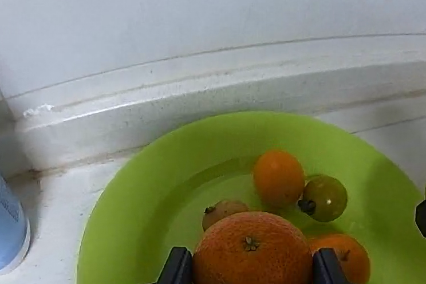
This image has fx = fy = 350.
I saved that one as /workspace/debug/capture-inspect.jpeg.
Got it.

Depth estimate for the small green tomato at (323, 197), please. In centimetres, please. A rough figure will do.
~21cm
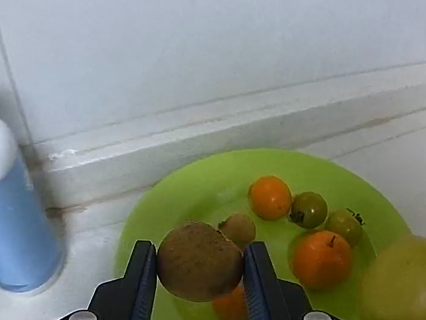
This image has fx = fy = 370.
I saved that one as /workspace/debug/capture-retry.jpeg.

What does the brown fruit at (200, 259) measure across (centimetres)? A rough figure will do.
~3cm
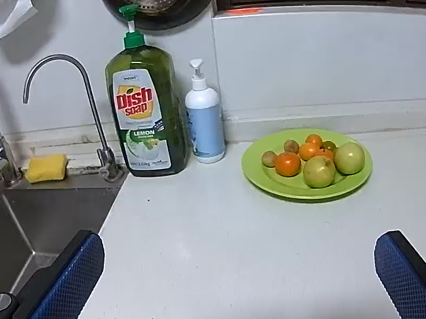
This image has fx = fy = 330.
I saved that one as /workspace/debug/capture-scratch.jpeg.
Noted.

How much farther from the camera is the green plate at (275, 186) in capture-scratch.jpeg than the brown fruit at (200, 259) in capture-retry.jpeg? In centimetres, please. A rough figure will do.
39cm
